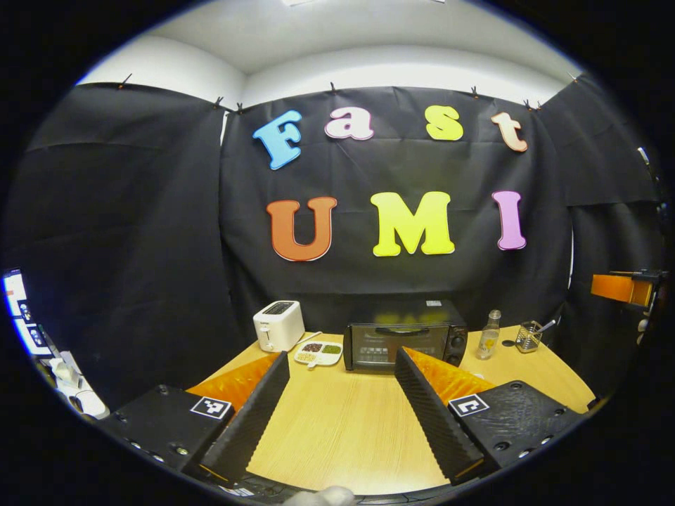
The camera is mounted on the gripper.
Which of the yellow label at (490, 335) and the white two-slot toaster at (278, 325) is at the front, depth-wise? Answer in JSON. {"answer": "yellow label"}
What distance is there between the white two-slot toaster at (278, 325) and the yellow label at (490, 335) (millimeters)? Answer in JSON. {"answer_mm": 643}
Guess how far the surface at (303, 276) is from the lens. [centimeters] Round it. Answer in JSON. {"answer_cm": 90}
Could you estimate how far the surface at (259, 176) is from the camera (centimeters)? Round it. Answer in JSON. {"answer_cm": 91}
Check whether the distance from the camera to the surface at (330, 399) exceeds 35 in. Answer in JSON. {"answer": false}
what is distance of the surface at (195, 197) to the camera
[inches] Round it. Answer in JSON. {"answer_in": 29}
